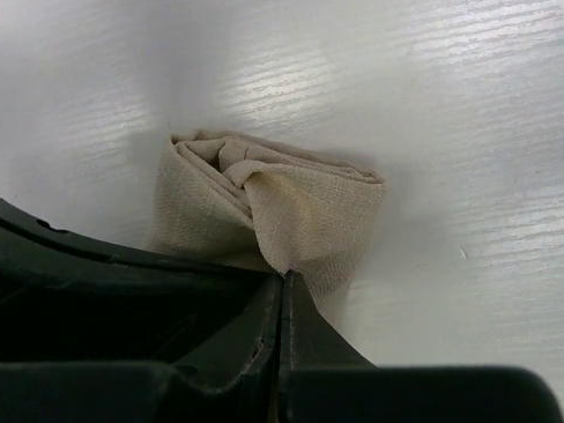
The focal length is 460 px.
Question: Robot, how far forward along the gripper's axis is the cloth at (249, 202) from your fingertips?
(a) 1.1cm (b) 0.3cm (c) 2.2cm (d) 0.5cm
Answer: c

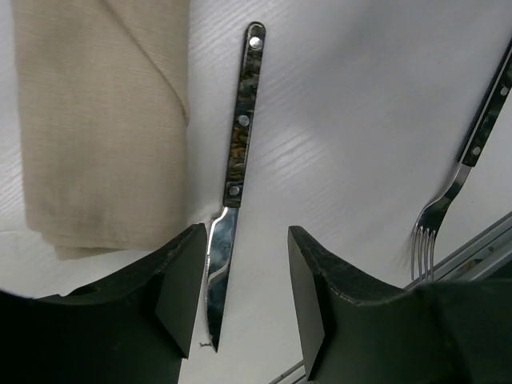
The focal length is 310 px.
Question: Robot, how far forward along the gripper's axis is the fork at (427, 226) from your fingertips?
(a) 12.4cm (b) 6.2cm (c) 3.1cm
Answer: b

